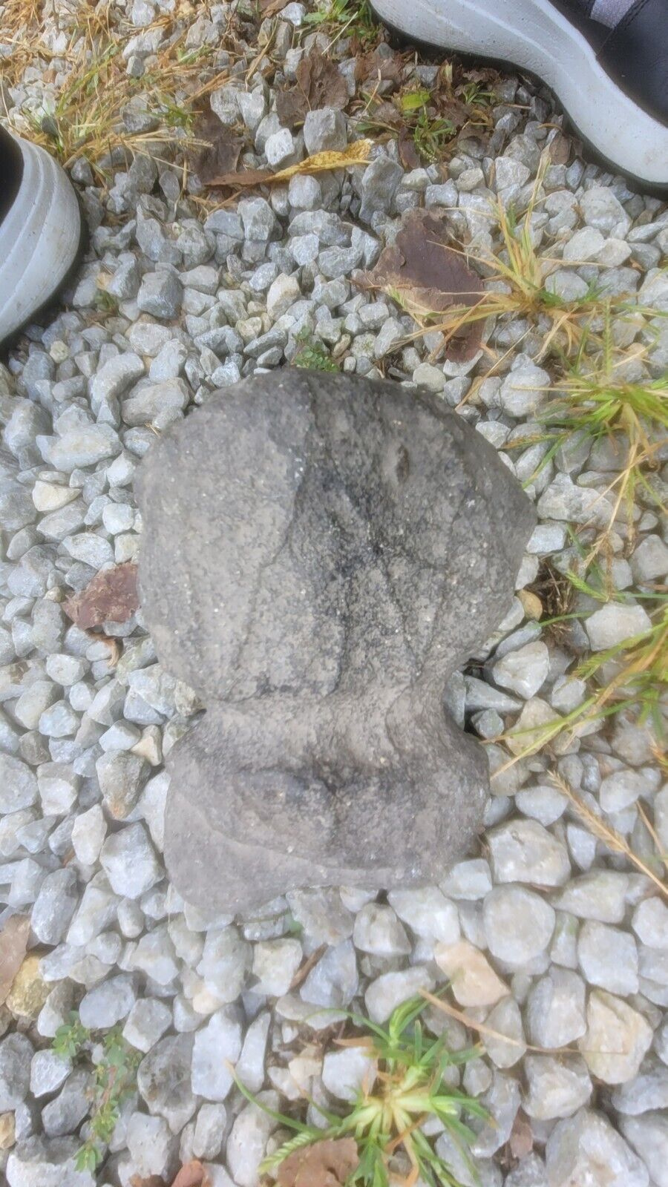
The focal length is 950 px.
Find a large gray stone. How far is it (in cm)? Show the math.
Position in the image: (323, 633)
Edges: (309, 884), (338, 377)
Size in the image = √((338 − 309)² + (884 − 377)²) = 508 px
True size ≈ 17.2 cm
Depth = focal length × true size ÷ size in the image = 950 × 17.2 ÷ 508 = 32.2 cm
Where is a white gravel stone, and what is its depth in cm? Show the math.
Position in the image: (614, 1038)
Edges: (604, 990), (620, 1083)
Size in the image = √((620 − 604)² + (1083 − 990)²) = 94 px
True size ≈ 3.3 cm
Depth = focal length × true size ÷ size in the image = 950 × 3.3 ÷ 94 = 33.4 cm
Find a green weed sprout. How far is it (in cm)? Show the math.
Position in the image: (102, 1086)
Edges: (75, 1012), (96, 1168)
Size in the image = √((96 − 75)² + (1168 − 1012)²) = 157 px
True size ≈ 6.0 cm
Depth = focal length × true size ÷ size in the image = 950 × 6.0 ÷ 157 = 36.3 cm
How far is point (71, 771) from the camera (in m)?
0.417
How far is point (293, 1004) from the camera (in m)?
0.358
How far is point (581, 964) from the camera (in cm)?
35.3
